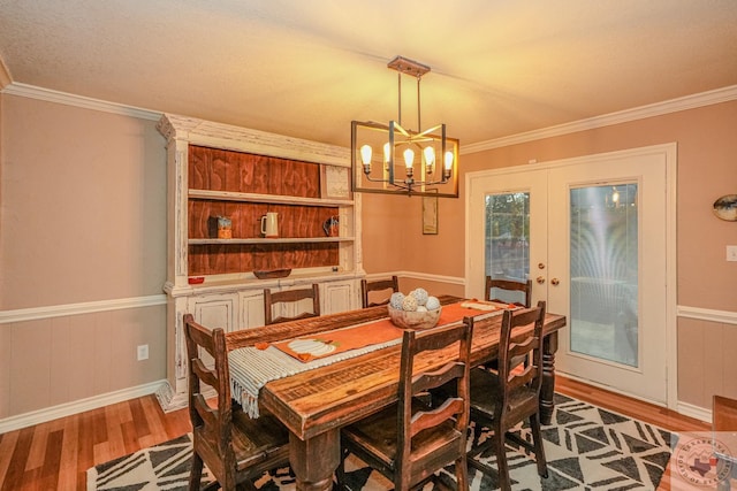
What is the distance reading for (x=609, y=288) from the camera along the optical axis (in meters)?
3.24

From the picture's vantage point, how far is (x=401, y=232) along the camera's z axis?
16.4 feet

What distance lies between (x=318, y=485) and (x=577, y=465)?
169cm

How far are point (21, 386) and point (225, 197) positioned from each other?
1966 mm

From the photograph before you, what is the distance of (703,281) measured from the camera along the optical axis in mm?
2762

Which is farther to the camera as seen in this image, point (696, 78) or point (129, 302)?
point (129, 302)

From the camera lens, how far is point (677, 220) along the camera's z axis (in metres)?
2.86

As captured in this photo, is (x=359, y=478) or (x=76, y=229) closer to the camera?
(x=359, y=478)

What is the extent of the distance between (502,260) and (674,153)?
1.70m

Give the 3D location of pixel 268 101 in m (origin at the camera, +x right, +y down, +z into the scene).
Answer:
(-0.76, -1.10, 2.80)

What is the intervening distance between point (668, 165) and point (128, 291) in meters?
4.45

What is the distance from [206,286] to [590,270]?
339 cm

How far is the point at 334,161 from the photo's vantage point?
385 cm

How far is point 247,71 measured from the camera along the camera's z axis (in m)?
2.31

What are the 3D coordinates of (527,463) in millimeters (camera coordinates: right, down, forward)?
(959, 1316, 2211)

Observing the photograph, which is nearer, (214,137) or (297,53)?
(297,53)

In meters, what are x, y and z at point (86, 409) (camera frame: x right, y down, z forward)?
(-2.17, 1.27, 2.84)

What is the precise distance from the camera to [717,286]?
106 inches

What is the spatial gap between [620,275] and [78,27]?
4.09 metres

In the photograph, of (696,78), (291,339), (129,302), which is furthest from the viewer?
(129,302)

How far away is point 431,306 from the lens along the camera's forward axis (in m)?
2.21

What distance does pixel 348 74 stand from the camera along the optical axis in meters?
2.35

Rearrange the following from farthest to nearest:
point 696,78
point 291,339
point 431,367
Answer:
point 696,78, point 291,339, point 431,367
